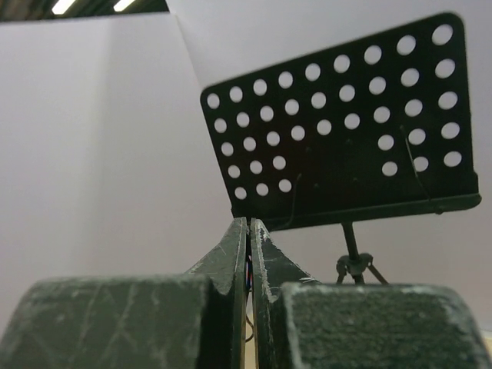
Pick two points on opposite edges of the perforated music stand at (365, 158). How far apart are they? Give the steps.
True size ≈ 39.2 cm
Endpoints: (231, 200), (470, 127)
Size in pixels = sqrt((470 - 231)^2 + (200 - 127)^2) = 250 px
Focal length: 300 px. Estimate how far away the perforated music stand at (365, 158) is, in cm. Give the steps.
Distance = focal length * true size / size in pixels = 300 * 39.2 / 250 = 47.0 cm
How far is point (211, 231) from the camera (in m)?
0.945
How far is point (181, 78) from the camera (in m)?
0.865
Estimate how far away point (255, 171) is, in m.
0.538
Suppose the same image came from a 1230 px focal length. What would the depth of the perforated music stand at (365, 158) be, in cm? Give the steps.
Distance = focal length * true size / size in pixels = 1230 * 39.2 / 250 = 192.9 cm
